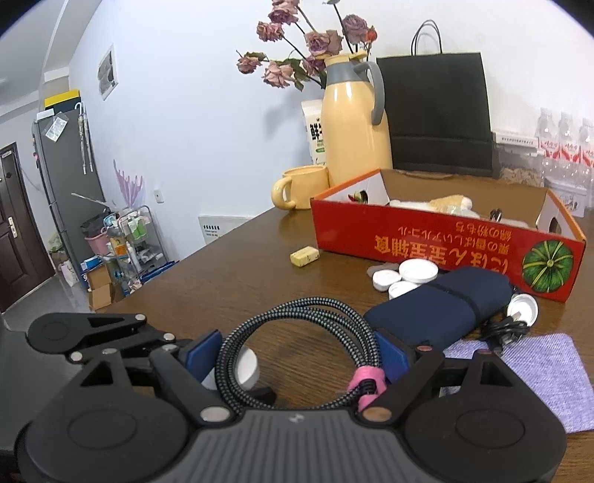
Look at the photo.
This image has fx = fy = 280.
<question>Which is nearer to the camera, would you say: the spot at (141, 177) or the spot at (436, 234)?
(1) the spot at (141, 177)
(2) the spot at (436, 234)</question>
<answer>2</answer>
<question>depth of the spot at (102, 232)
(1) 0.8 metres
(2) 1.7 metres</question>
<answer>2</answer>
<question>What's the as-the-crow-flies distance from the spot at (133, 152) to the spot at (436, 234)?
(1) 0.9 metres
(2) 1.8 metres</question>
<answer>2</answer>
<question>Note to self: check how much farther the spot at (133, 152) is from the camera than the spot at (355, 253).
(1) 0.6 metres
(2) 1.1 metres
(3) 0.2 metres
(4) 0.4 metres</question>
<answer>2</answer>
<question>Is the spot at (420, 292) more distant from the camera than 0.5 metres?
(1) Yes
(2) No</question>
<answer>2</answer>
